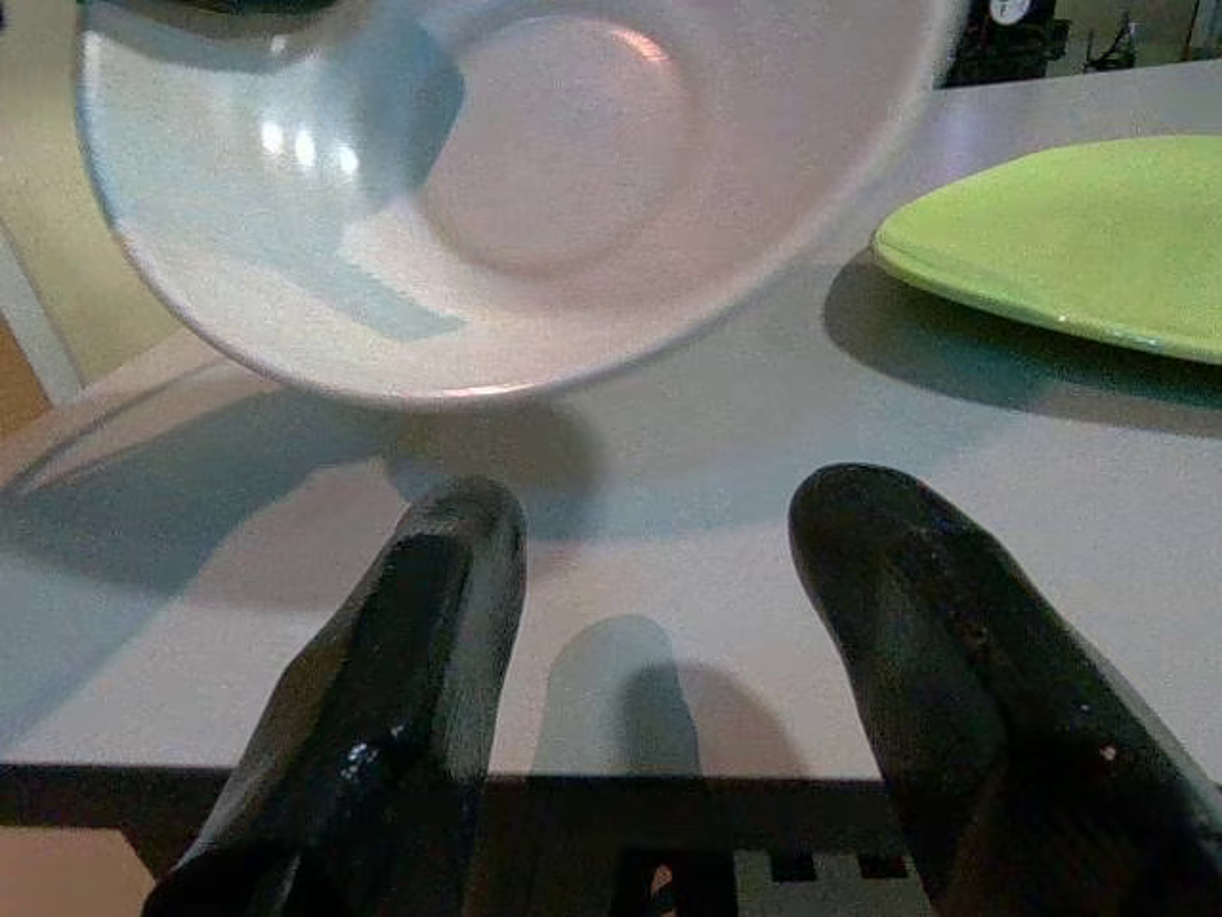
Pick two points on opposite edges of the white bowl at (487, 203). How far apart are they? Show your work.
Actual span ≈ 13.6 cm
Edge pixels: (104, 203), (842, 203)
Span in pixels = 842 - 104 = 738 px
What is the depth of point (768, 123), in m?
0.156
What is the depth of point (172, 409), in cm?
24.6
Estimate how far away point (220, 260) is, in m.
0.156
